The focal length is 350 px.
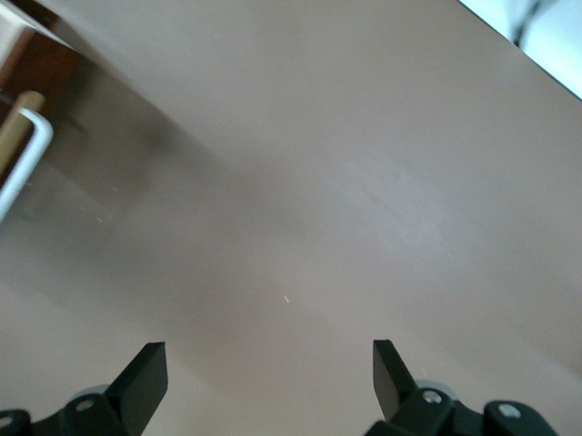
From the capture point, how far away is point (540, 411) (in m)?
0.549

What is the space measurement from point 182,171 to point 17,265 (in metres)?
0.315

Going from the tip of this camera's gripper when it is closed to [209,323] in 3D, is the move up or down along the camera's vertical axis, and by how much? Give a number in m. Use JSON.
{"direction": "down", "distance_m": 0.106}

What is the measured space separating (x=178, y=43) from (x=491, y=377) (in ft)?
2.271

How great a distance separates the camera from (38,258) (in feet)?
1.827

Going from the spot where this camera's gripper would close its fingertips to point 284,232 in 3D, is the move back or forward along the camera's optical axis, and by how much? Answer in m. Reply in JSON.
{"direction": "forward", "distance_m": 0.368}

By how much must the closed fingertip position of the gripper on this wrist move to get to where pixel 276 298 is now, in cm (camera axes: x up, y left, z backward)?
(-6.3, 1.5, -38.2)

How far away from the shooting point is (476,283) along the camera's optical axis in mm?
528

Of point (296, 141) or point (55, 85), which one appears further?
point (296, 141)

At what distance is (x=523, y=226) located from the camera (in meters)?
0.513

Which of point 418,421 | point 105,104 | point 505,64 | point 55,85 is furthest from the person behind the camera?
point 105,104

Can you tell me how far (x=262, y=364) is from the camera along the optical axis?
562mm

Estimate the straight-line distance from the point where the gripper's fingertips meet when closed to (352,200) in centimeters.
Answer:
38.0

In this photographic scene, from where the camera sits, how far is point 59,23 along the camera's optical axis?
1.655 feet

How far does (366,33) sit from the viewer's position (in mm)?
488

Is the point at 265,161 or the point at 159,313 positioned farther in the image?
the point at 159,313

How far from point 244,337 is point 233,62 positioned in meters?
0.417

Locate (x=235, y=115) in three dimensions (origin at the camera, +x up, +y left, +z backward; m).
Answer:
(0.151, 0.085, -0.512)

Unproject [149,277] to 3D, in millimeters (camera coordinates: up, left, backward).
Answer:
(-92, 226, -552)

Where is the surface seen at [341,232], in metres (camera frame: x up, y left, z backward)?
(-0.019, -0.072, -0.528)

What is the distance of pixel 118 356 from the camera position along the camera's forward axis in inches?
22.54

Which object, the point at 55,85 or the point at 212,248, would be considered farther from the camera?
the point at 212,248

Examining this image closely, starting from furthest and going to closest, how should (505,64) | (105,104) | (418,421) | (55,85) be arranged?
(105,104) > (505,64) > (55,85) > (418,421)

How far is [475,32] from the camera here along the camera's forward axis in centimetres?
47.9

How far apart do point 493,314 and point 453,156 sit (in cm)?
24.9

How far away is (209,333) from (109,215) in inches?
9.53

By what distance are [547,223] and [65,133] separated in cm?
73.1
